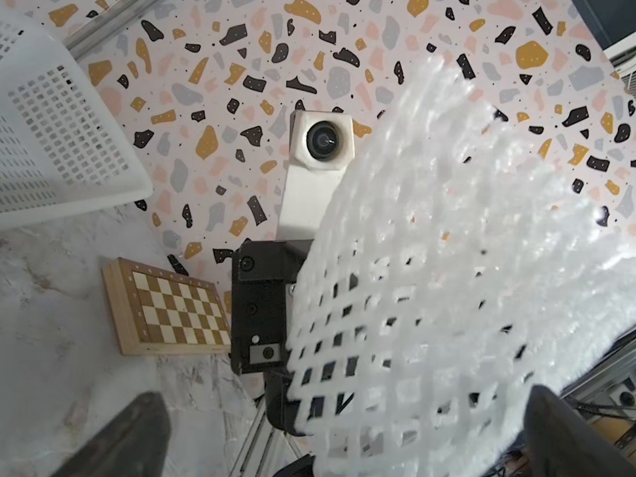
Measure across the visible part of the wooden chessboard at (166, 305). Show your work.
True span ≈ 12.7 cm
Edges: (166, 270), (167, 354)
Apparent span = sqrt((167 - 166)^2 + (354 - 270)^2) = 84 px
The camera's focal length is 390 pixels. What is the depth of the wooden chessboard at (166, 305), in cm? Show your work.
Distance from the camera = focal length * true span / apparent span = 390 * 12.7 / 84 = 59.0 cm
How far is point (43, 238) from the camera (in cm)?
47.8
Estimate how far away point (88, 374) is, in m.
0.43
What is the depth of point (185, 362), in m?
0.59
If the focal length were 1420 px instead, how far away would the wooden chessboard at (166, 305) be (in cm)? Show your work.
Distance from the camera = focal length * true span / apparent span = 1420 * 12.7 / 84 = 214.7 cm
